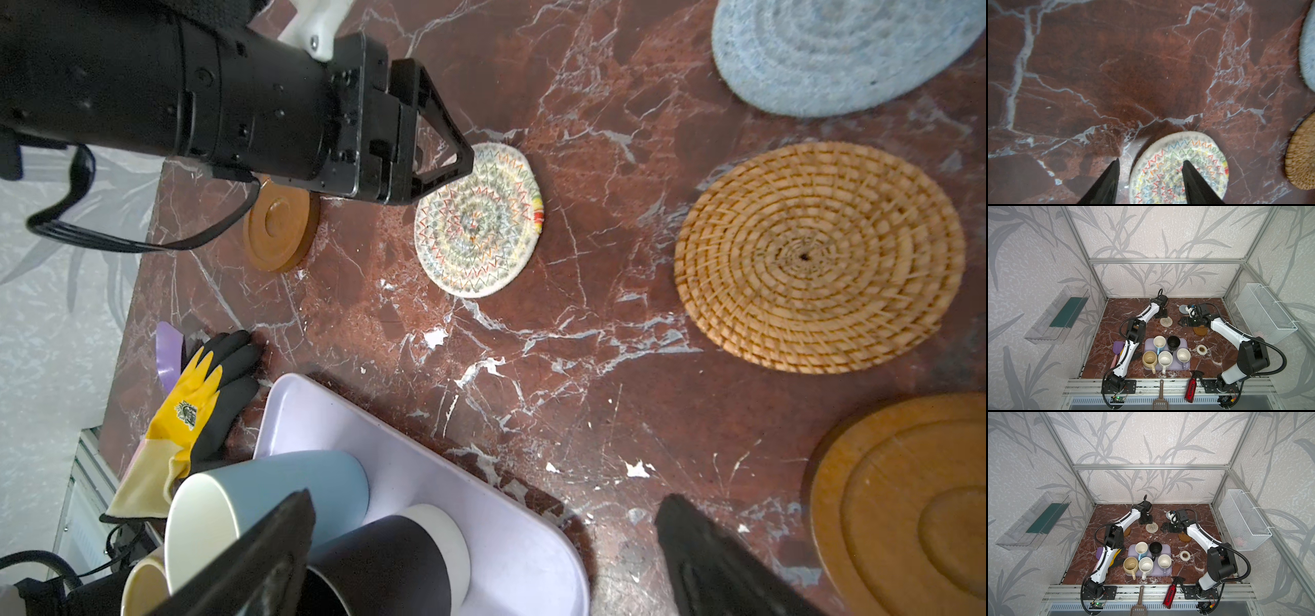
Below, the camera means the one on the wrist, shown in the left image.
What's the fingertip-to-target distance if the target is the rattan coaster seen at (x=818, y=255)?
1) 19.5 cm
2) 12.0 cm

1

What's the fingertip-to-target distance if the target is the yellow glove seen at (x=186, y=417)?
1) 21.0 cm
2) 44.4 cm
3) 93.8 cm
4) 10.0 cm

2

